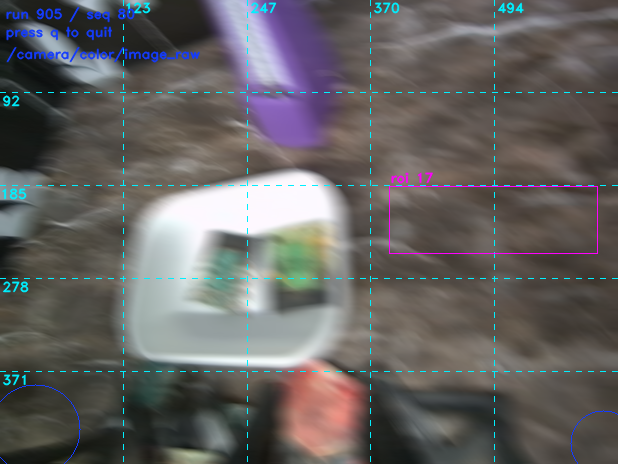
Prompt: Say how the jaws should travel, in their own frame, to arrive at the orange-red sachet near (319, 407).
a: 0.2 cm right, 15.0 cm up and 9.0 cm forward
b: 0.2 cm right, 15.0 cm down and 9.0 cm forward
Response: b: 0.2 cm right, 15.0 cm down and 9.0 cm forward

